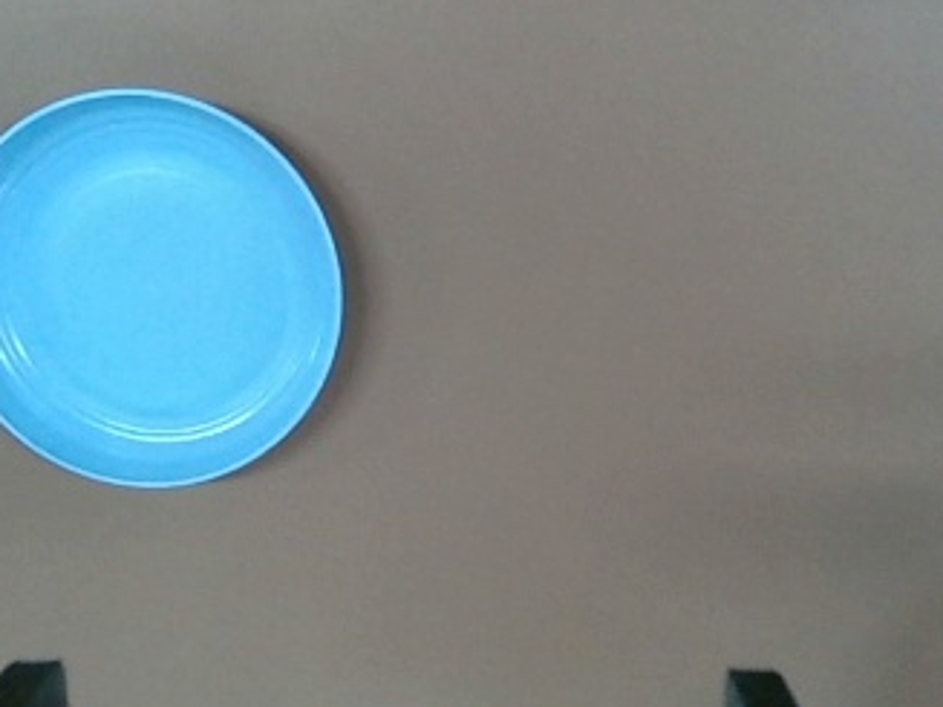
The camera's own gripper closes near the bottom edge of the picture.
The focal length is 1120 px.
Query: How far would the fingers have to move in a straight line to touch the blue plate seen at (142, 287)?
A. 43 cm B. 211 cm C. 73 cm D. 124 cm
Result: A
